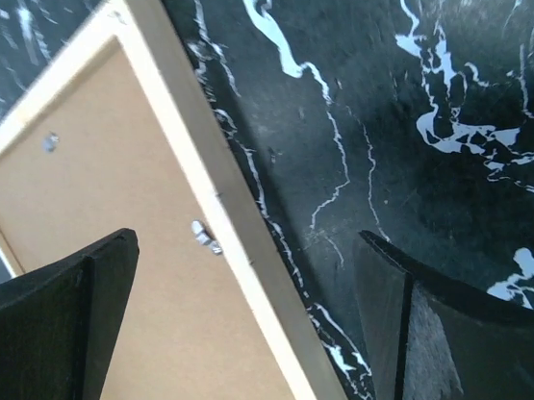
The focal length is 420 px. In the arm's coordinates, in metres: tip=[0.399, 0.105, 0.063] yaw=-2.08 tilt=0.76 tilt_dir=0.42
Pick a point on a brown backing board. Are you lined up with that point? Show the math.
Brown backing board: at (218, 346)
Spot straight below the gripper: (310, 191)
Offset right in the image ≈ -0.056 m
Offset up in the image ≈ -0.123 m
Image right, in the arm's axes = (cos(yaw), sin(yaw)) = (cos(-2.08), sin(-2.08)) = (-0.487, -0.873)
Image up, in the arm's axes = (-sin(yaw), cos(yaw)) = (0.873, -0.487)
Move = offset right × image right + offset up × image up = -0.056 × (-0.487, -0.873) + (-0.123) × (0.873, -0.487) = (-0.080, 0.109) m
Goal = tip + move = (0.399, 0.105) + (-0.080, 0.109) = (0.319, 0.214) m
Distance to move = √((-0.080)² + 0.109²) = 0.135 m
Lined up (within 0.02 m)? 0.135 ≥ 0.02, so no
